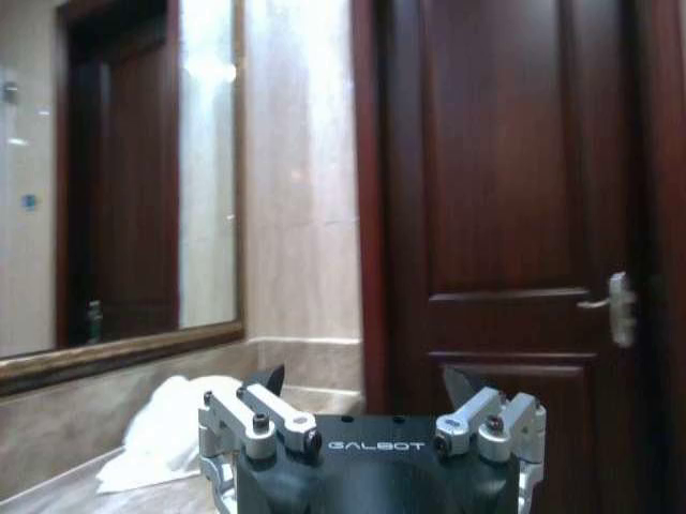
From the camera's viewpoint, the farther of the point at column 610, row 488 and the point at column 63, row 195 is the point at column 63, row 195.
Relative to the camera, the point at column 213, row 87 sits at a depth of 136.0 cm.
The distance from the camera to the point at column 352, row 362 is 109.7 cm.
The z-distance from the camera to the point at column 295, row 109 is 123.6 cm.
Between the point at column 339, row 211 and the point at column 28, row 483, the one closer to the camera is the point at column 28, row 483.
